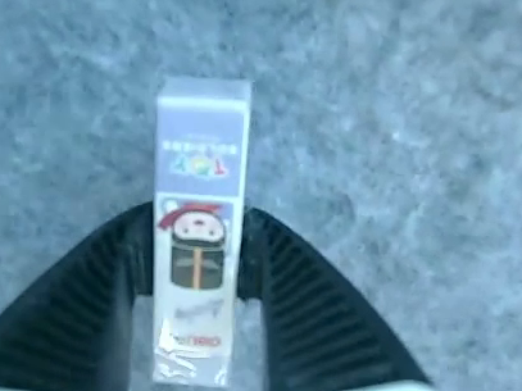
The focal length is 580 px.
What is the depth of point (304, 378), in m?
0.081
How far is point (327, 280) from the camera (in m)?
0.101
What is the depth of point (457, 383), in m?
0.151
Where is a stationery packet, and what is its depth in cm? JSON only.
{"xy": [203, 140], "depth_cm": 10.5}
